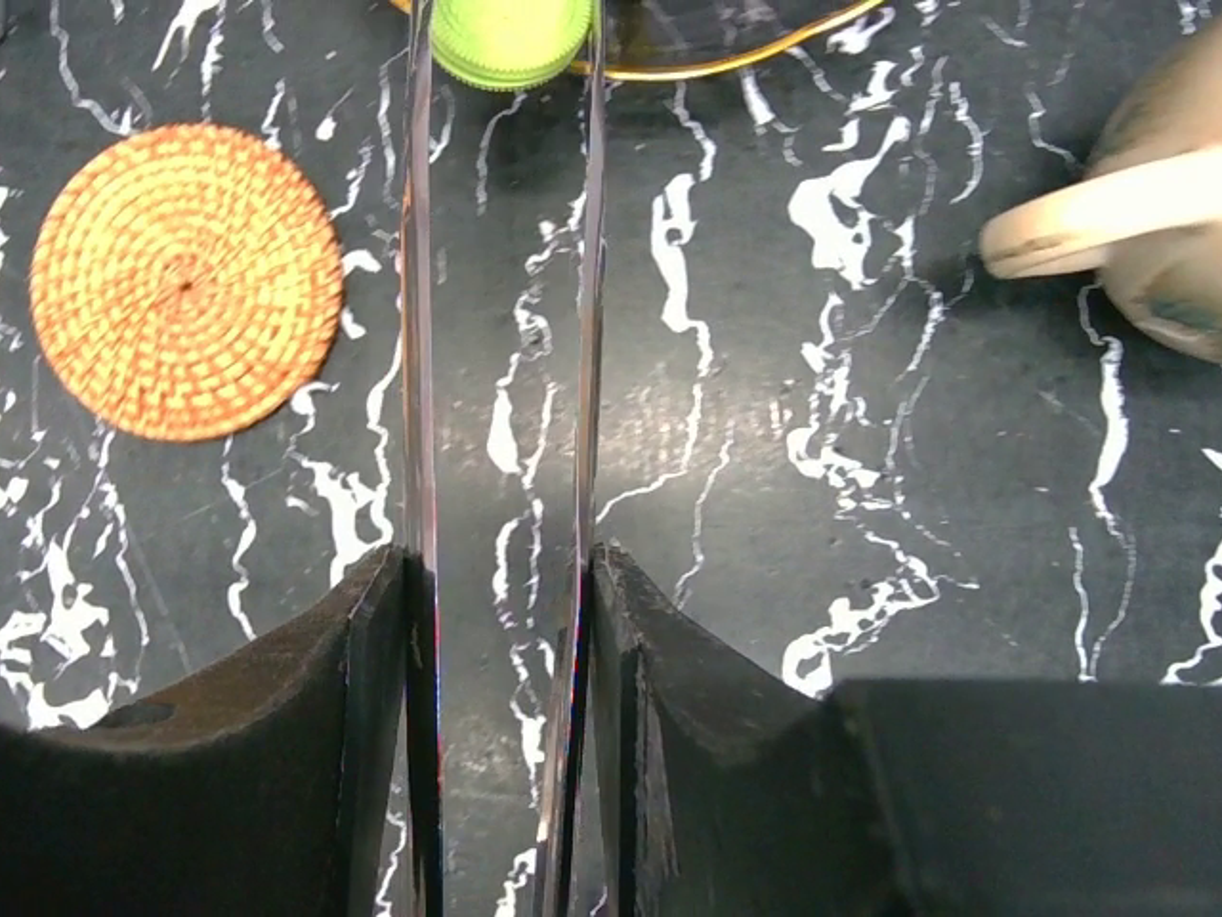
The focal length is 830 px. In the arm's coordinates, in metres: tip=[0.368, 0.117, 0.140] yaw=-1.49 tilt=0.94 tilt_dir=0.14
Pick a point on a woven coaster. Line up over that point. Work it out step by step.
Woven coaster: at (188, 262)
Going straight down, the gripper lands at: (543, 545)
Offset right in the picture ≈ -0.118 m
Offset up in the picture ≈ 0.096 m
Picture right, in the arm's axes = (cos(yaw), sin(yaw)) = (cos(-1.49), sin(-1.49)) = (0.081, -0.997)
Picture up, in the arm's axes = (-sin(yaw), cos(yaw)) = (0.997, 0.081)
Move = offset right × picture right + offset up × picture up = -0.118 × (0.081, -0.997) + 0.096 × (0.997, 0.081) = (0.086, 0.125) m
Target = tip + move = (0.368, 0.117) + (0.086, 0.125) = (0.454, 0.242) m
Length of the move = √(0.086² + 0.125²) = 0.152 m
Already lined up (within 0.02 m)? 0.152 ≥ 0.02, so no
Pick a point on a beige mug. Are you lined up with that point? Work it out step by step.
Beige mug: at (1200, 218)
Going straight down, the gripper lands at: (543, 545)
Offset right in the picture ≈ 0.162 m
Offset up in the picture ≈ 0.078 m
Picture right, in the arm's axes = (cos(yaw), sin(yaw)) = (cos(-1.49), sin(-1.49)) = (0.081, -0.997)
Picture up, in the arm's axes = (-sin(yaw), cos(yaw)) = (0.997, 0.081)
Move = offset right × picture right + offset up × picture up = 0.162 × (0.081, -0.997) + 0.078 × (0.997, 0.081) = (0.091, -0.155) m
Target = tip + move = (0.368, 0.117) + (0.091, -0.155) = (0.459, -0.038) m
Length of the move = √(0.091² + (-0.155)²) = 0.180 m
Lined up (within 0.02 m)? 0.180 ≥ 0.02, so no
